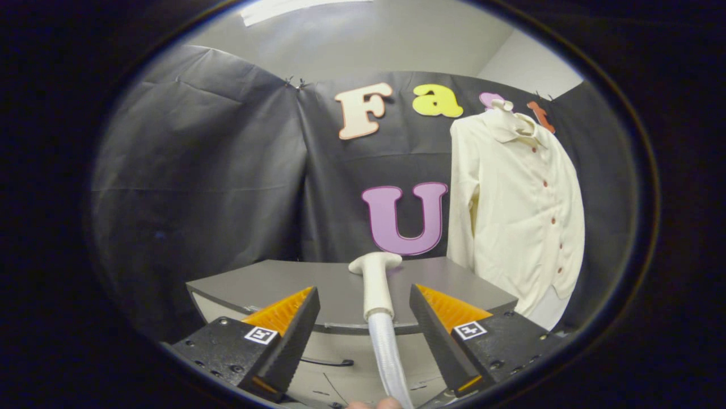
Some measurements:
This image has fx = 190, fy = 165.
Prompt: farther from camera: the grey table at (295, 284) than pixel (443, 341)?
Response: yes

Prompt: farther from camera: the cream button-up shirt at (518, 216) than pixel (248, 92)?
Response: no

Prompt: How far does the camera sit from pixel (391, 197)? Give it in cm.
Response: 68.0 centimeters

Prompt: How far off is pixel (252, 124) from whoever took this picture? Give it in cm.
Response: 50.1 centimeters

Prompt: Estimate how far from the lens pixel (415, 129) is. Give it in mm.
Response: 661 millimeters

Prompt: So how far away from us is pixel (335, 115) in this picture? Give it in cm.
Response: 70.7 centimeters

